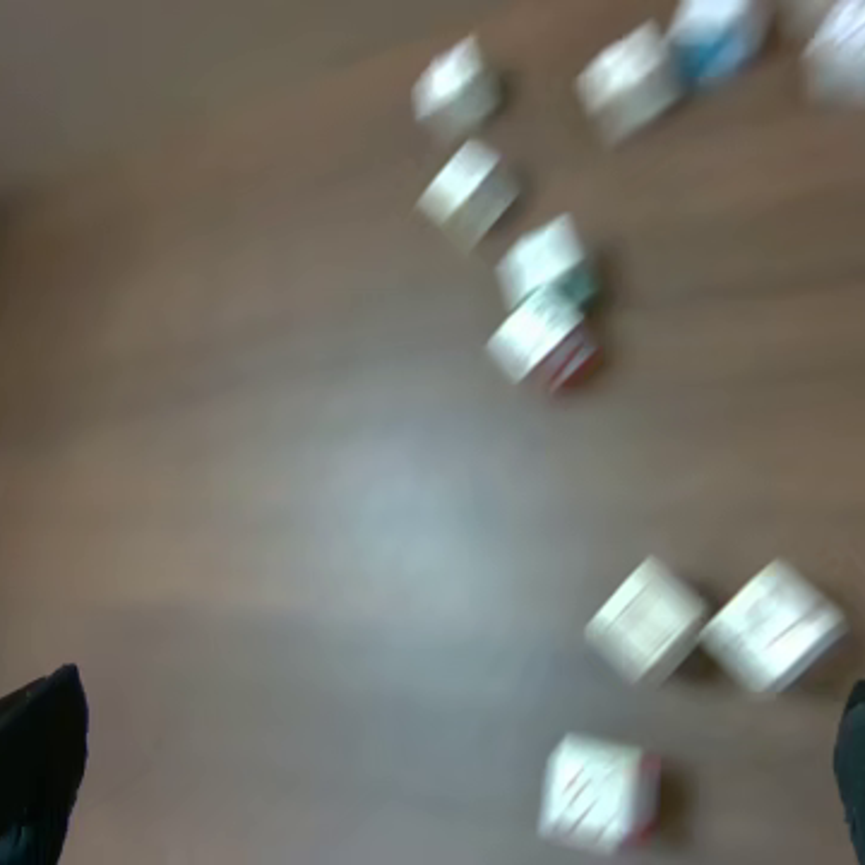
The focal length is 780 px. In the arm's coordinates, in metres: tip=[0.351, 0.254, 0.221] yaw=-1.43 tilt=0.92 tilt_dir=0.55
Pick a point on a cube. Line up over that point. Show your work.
Cube: pixel (642, 633)
Going straight down, the gripper lands at: (757, 743)
Gap right in the image ≈ -0.031 m
Gap up in the image ≈ 0.038 m
Image right, in the arm's axes = (cos(yaw), sin(yaw)) = (cos(-1.43), sin(-1.43)) = (0.140, -0.990)
Image up, in the arm's axes = (-sin(yaw), cos(yaw)) = (0.990, 0.140)
Move = gap right × image right + gap up × image up = -0.031 × (0.140, -0.990) + 0.038 × (0.990, 0.140) = (0.033, 0.036) m
Goal = tip + move = (0.351, 0.254) + (0.033, 0.036) = (0.384, 0.290) m
Length of the move = √(0.033² + 0.036²) = 0.049 m
Already lined up (within 0.02 m)? 0.049 ≥ 0.02, so no
